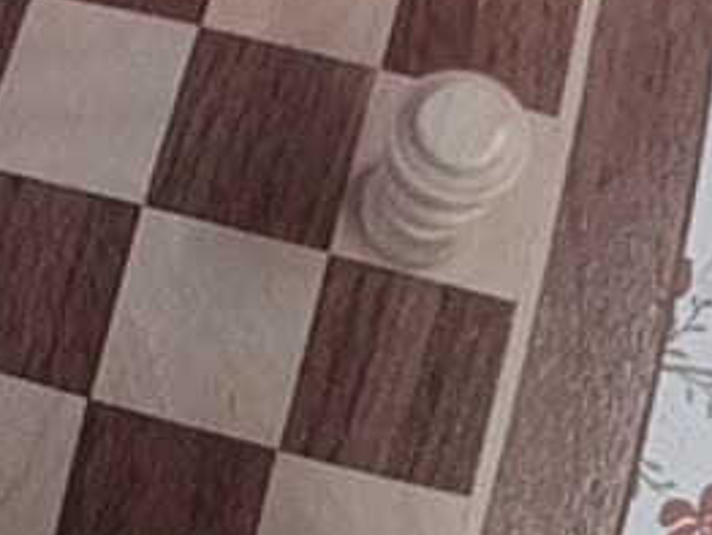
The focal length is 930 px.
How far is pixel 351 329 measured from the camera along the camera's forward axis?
13.9 cm

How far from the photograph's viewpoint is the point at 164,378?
0.137 meters

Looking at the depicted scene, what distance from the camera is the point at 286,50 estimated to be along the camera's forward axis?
0.145m

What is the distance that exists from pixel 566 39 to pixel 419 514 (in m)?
0.080

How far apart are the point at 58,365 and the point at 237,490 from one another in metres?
0.033

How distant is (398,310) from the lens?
0.458 ft

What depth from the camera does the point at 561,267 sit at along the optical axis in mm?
142

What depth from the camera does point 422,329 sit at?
0.139m

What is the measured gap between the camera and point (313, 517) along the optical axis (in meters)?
0.135

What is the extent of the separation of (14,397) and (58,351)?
1.0 centimetres

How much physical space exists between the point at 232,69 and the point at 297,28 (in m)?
0.012

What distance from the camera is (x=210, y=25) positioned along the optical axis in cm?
14.5

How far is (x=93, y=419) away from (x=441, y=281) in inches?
2.24

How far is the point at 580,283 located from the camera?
5.57 inches

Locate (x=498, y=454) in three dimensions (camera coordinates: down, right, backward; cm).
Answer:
(2.8, 2.2, -13.7)

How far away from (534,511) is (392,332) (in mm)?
35

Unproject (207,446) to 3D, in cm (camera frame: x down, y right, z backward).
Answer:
(2.7, -2.2, -13.5)

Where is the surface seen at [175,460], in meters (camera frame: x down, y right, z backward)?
(0.029, -0.027, -0.135)
